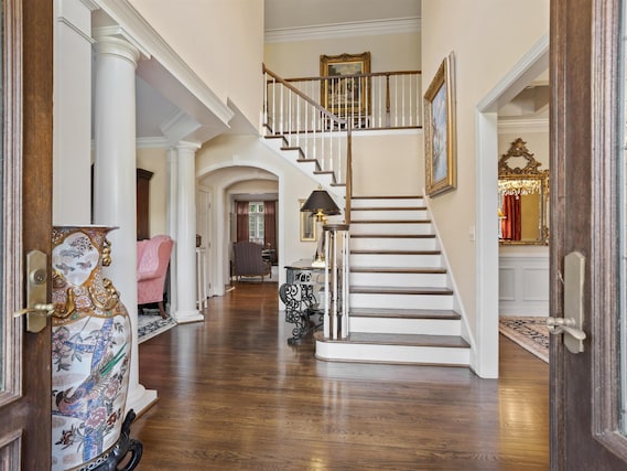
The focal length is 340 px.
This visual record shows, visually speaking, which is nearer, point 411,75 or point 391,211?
point 391,211

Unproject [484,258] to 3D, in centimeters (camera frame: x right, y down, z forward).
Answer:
(142, 19, 282)

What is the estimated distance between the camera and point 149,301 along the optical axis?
4.72 metres

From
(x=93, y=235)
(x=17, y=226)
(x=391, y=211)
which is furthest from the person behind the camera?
(x=391, y=211)

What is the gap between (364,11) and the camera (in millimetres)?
6670

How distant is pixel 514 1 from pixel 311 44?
589cm

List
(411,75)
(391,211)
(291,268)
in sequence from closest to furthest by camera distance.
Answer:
(291,268) < (391,211) < (411,75)

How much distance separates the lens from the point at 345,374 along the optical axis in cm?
283

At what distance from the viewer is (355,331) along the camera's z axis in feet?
11.3

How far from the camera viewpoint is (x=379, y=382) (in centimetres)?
268

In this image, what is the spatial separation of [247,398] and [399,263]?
8.22 ft

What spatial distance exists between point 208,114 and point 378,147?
10.3 ft

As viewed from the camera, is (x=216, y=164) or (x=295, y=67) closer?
(x=216, y=164)

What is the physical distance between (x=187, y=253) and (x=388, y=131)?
3835mm

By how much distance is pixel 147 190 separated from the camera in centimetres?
548

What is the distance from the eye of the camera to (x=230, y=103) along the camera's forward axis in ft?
13.4

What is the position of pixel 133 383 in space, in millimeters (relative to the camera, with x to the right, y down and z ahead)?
(-1191, 979, 2228)

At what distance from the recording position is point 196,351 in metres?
3.40

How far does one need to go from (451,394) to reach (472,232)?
136cm

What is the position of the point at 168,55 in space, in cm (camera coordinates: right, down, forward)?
(-115, -142, 267)

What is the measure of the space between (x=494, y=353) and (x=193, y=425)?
92.3 inches

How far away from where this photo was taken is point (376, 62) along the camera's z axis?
7157 millimetres

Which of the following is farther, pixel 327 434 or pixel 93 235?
pixel 327 434
